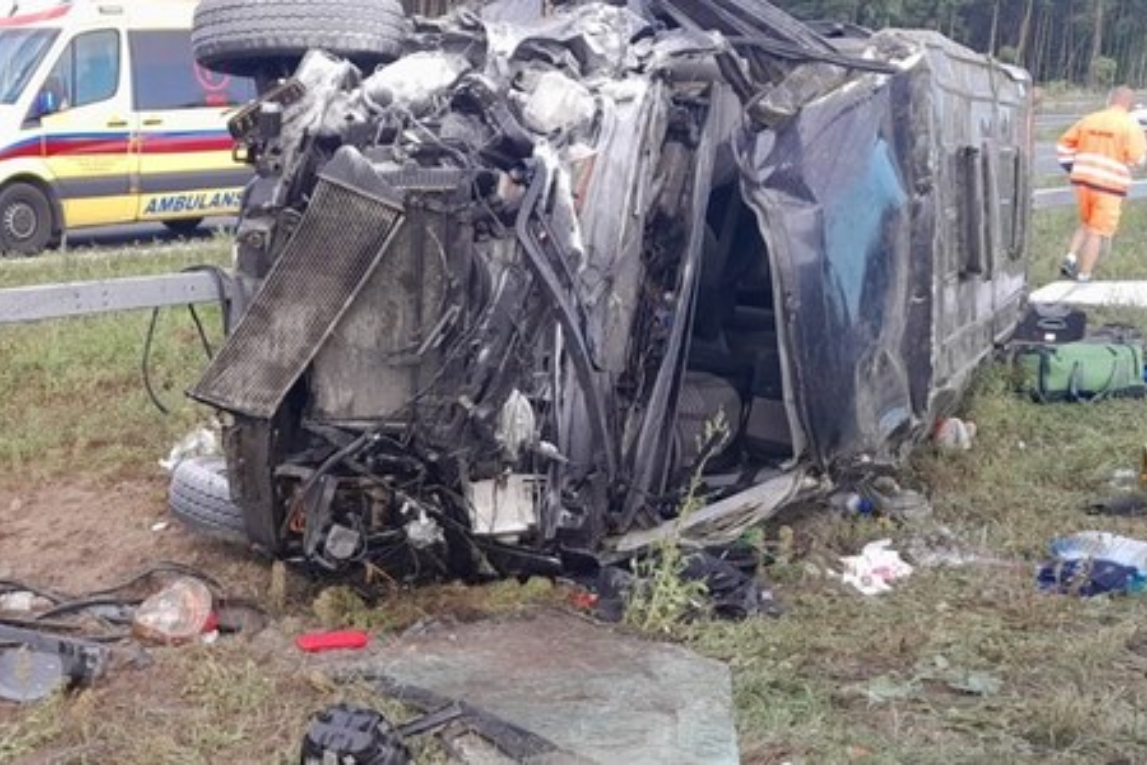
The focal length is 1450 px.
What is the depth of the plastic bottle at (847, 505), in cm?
590.8
